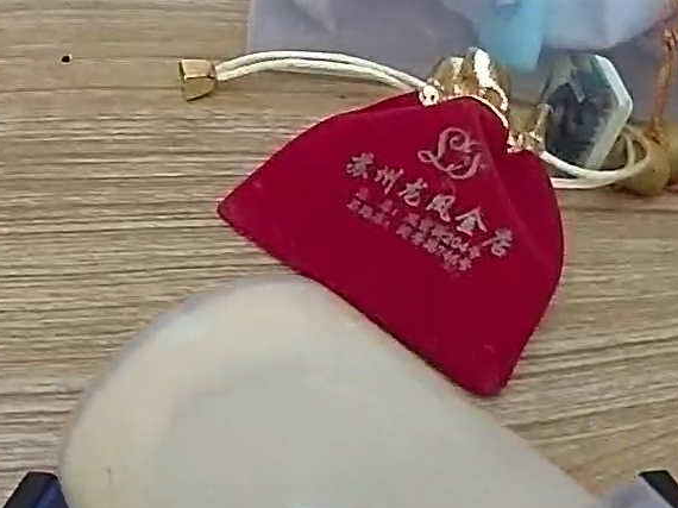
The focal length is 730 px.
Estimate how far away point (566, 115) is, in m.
0.20
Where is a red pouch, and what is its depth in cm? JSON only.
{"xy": [405, 204], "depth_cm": 16.8}
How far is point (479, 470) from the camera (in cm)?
8.4
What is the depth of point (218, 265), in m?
0.16
